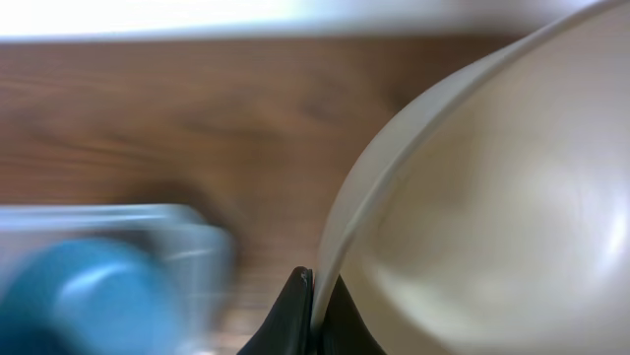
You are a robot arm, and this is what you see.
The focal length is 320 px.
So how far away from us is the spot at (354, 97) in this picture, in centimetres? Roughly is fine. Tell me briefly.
The camera is separated from the spot at (354, 97) by 36 centimetres.
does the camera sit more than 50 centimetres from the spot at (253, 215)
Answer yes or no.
No
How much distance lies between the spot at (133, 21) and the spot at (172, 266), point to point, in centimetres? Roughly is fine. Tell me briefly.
The spot at (133, 21) and the spot at (172, 266) are 29 centimetres apart.
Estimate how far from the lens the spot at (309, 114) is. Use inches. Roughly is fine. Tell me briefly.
The spot at (309, 114) sits 14 inches from the camera.
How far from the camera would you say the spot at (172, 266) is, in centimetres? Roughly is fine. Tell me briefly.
Relative to the camera, the spot at (172, 266) sits at a depth of 34 centimetres.
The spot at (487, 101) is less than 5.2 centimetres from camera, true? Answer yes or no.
No
